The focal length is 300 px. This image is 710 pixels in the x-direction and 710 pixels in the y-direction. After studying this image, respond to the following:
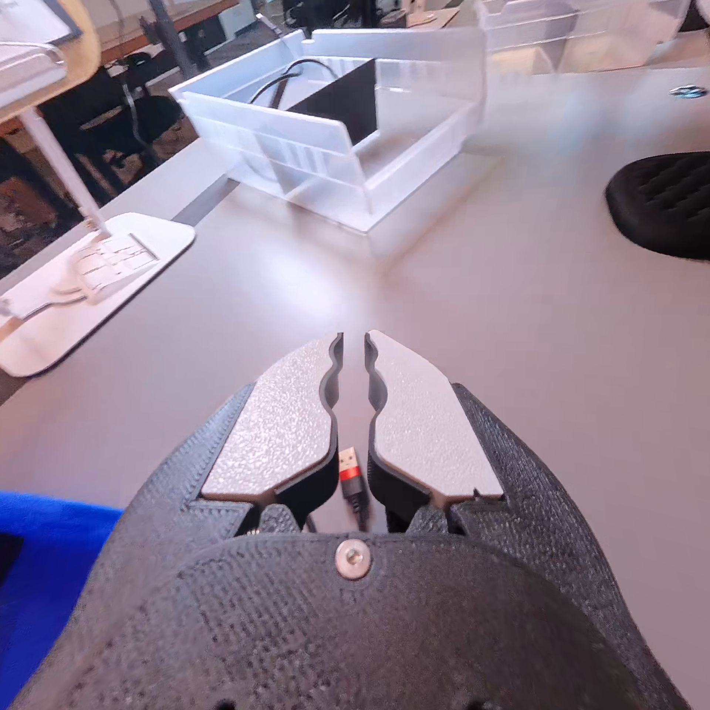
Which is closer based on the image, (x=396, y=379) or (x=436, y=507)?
(x=436, y=507)

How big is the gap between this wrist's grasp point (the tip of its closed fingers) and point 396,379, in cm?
5.2

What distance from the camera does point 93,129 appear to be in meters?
1.508

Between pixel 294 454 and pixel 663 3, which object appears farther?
pixel 663 3

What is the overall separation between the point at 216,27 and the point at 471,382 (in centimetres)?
230.0

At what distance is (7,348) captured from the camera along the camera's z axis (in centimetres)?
29.1

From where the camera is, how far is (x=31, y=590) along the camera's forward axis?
0.174 meters

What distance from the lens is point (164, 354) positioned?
262mm

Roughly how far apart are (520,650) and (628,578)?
0.158 m

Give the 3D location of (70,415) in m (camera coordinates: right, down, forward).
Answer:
(-0.230, 0.049, 0.241)

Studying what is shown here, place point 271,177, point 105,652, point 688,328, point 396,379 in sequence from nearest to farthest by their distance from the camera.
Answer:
point 105,652, point 396,379, point 688,328, point 271,177

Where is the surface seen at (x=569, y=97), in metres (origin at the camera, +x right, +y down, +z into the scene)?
(0.290, -0.348, 0.403)

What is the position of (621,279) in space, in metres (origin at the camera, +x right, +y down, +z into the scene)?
(0.207, -0.059, 0.231)

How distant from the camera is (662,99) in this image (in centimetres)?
36.5

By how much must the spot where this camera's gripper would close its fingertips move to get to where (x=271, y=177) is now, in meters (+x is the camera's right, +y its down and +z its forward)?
(-0.099, -0.201, 0.209)

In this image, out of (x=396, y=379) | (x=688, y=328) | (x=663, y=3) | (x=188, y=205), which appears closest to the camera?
(x=396, y=379)

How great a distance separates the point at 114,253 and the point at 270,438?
0.399 m

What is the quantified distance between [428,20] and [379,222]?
986 mm

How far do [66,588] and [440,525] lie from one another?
238mm

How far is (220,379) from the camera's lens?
23.8 centimetres

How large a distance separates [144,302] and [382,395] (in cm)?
31.5

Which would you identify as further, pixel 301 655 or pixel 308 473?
pixel 308 473

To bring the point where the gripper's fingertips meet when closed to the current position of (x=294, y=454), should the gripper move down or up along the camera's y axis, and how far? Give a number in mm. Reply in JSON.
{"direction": "down", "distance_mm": 33}

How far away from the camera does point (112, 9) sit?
10.720 ft

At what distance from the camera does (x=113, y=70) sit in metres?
1.471

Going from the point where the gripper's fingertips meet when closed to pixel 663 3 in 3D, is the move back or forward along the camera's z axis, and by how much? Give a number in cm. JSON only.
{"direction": "forward", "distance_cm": 30.2}

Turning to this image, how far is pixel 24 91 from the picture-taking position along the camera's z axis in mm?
231
